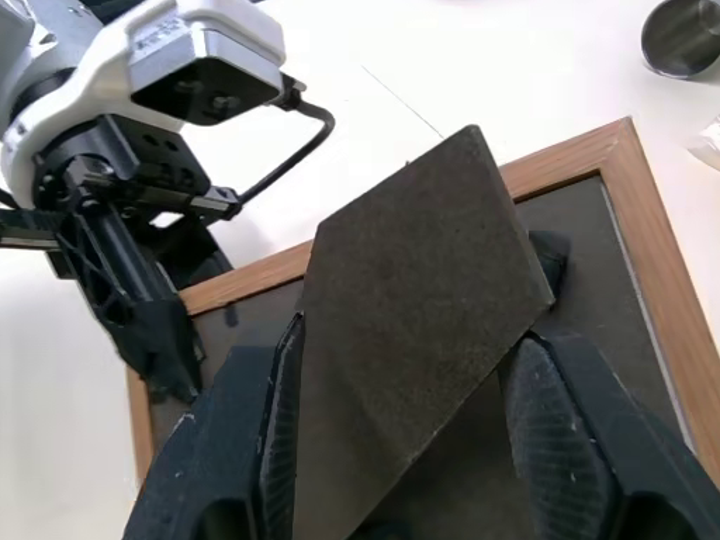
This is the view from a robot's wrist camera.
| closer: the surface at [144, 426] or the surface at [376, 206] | The surface at [376, 206] |
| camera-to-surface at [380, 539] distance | 0.121 meters |
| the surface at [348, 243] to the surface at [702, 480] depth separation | 0.057 meters |
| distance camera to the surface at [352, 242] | 0.118 meters |
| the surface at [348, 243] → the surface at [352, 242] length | 0.001 meters |
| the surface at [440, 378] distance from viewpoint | 0.099 meters |
